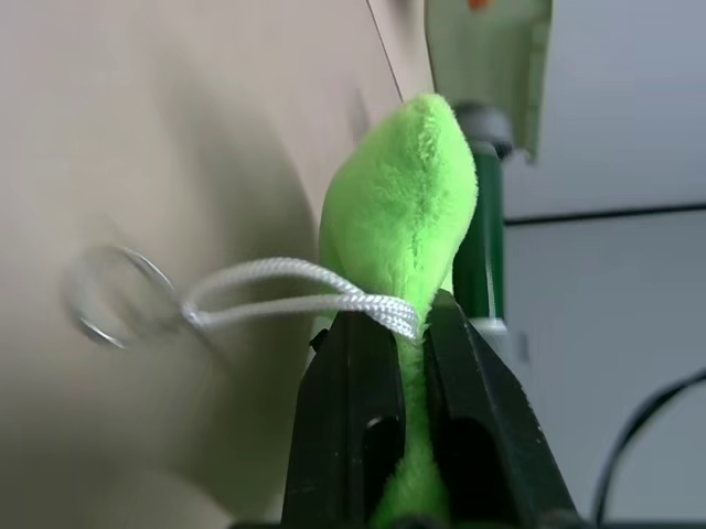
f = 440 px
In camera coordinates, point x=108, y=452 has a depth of 7.2 cm.
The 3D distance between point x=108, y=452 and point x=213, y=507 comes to 2.9 cm.
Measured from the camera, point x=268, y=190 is 12.7 cm away.
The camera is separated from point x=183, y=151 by 9.3 cm.
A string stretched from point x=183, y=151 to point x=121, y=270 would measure 3.2 cm.
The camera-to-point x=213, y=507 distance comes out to 9.0 cm.
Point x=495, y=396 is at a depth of 6.4 cm.
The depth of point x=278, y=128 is 13.7 cm.
